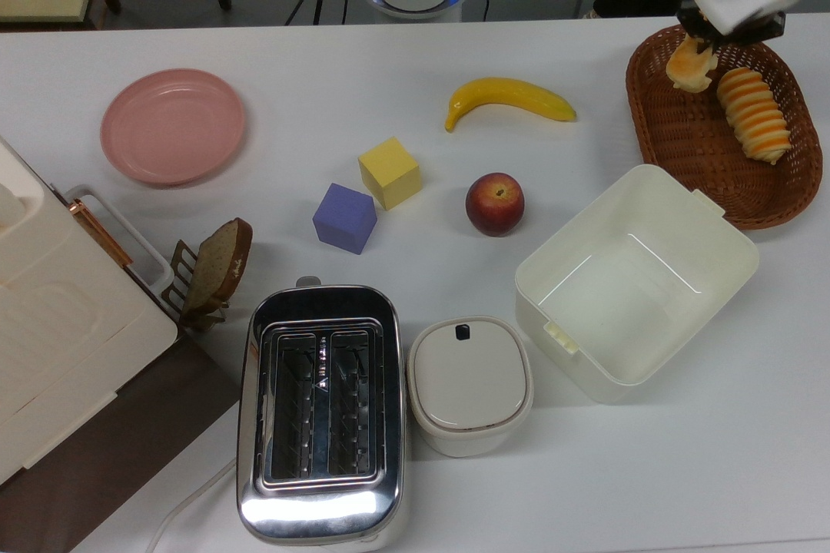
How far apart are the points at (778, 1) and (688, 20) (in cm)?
14.5
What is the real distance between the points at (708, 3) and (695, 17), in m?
0.15
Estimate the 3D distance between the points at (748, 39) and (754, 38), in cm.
0.7
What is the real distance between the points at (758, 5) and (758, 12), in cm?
2.2
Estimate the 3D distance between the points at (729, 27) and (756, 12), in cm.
3.4
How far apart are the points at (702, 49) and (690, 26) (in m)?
0.06
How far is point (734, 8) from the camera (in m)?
0.68
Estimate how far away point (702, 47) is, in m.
0.88
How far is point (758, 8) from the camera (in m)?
0.69
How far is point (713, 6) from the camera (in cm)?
68.8
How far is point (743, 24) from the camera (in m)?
0.76
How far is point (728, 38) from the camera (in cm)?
83.4
